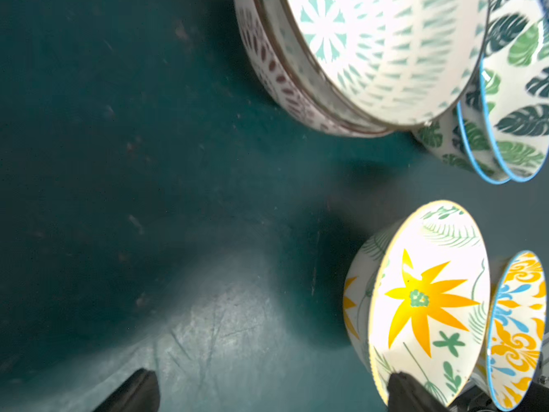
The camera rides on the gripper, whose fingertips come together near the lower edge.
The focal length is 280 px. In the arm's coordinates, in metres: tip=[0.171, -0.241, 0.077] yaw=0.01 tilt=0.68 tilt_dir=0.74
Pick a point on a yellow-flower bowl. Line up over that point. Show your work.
Yellow-flower bowl: pixel (425, 298)
Going straight down, the gripper lands at: (211, 327)
Error right in the picture ≈ 0.155 m
Error up in the picture ≈ -0.001 m
Picture right, in the arm's axes = (cos(yaw), sin(yaw)) = (cos(0.01), sin(0.01)) = (1.000, 0.010)
Picture up, in the arm's axes = (-sin(yaw), cos(yaw)) = (-0.010, 1.000)
Move = error right × picture right + error up × picture up = 0.155 × (1.000, 0.010) + (-0.001) × (-0.010, 1.000) = (0.155, 0.001) m
Target = tip + move = (0.171, -0.241) + (0.155, 0.001) = (0.326, -0.240) m
Distance to move = √(0.155² + 0.001²) = 0.155 m
Already lined up (within 0.02 m)? 0.155 ≥ 0.02, so no
